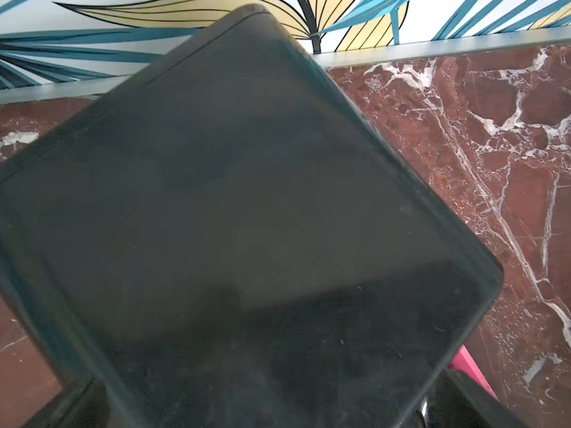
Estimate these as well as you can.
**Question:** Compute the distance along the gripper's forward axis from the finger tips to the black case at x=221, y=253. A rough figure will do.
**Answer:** roughly 6 cm

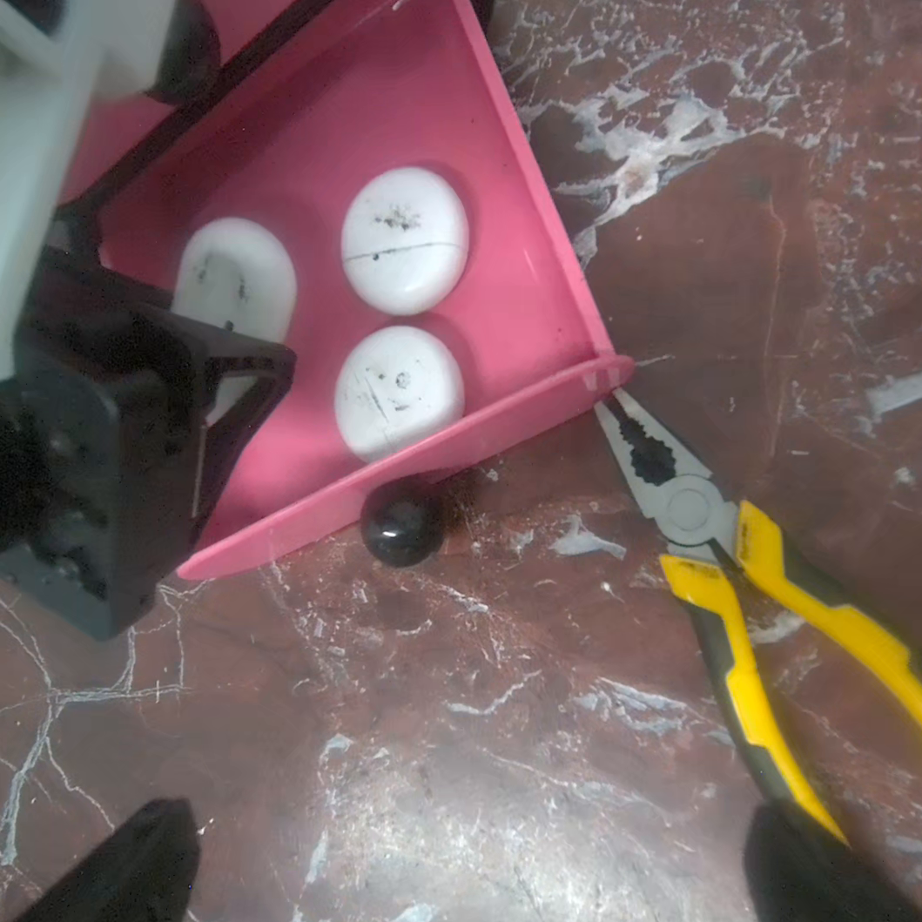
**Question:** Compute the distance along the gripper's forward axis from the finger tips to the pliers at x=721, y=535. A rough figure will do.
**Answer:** roughly 9 cm

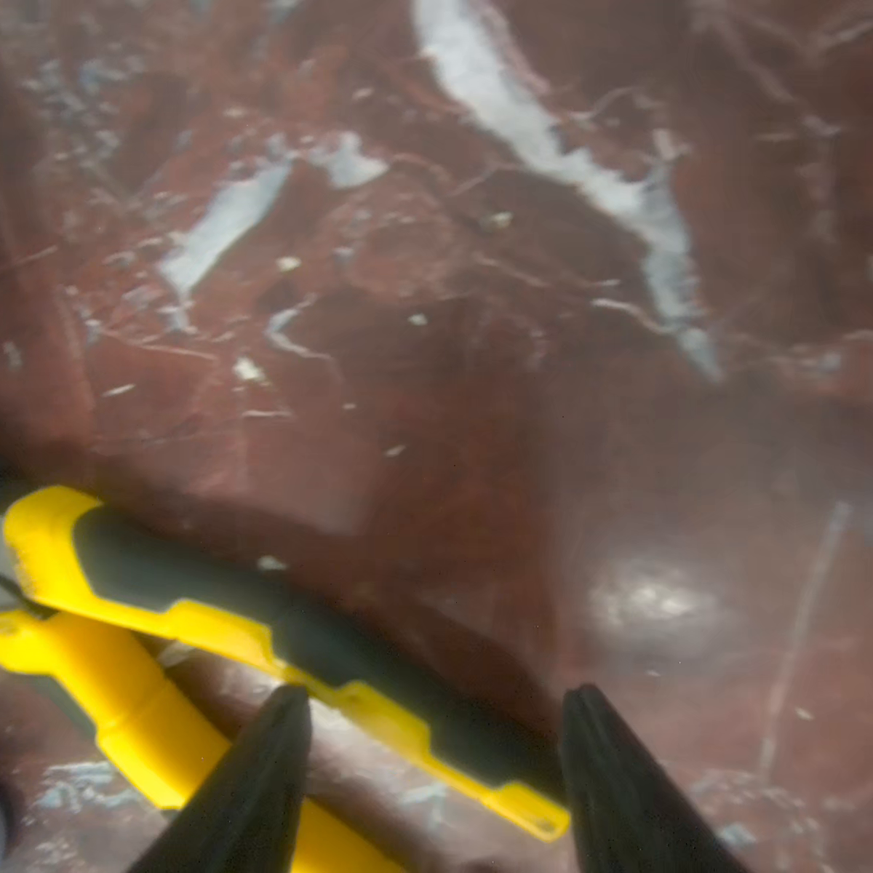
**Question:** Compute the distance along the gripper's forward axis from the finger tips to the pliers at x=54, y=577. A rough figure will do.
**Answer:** roughly 1 cm

